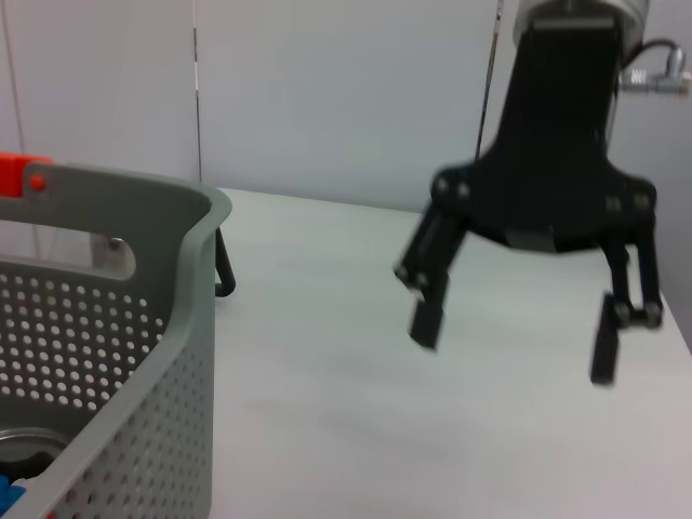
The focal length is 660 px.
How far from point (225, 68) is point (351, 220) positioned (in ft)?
0.888

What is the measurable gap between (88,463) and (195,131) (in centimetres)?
77.5

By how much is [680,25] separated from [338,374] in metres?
0.574

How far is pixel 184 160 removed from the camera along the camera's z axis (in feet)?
2.977

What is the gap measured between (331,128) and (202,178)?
21.1cm

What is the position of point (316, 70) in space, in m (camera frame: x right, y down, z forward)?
(-0.029, -0.254, 0.864)

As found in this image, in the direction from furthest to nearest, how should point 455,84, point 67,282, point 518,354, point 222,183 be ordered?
point 222,183 → point 455,84 → point 518,354 → point 67,282

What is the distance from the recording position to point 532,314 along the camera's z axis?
64.4 cm

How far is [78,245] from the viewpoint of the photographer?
60.3 cm

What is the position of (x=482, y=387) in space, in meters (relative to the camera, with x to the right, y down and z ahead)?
(0.114, 0.098, 0.524)

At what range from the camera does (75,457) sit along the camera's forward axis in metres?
0.206

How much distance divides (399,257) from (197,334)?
1.506ft

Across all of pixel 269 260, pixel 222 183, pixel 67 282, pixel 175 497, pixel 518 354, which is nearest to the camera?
pixel 175 497

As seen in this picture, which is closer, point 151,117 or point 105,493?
point 105,493

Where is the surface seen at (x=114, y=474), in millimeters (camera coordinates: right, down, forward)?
(-81, 76, 241)

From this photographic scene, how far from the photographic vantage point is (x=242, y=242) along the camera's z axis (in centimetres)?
76.0

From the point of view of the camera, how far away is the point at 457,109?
33.17 inches

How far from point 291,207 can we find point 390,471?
50.9cm

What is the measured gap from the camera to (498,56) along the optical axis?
808mm

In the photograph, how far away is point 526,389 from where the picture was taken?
0.525 meters

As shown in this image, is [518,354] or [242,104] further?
[242,104]

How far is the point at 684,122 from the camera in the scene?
0.790 m
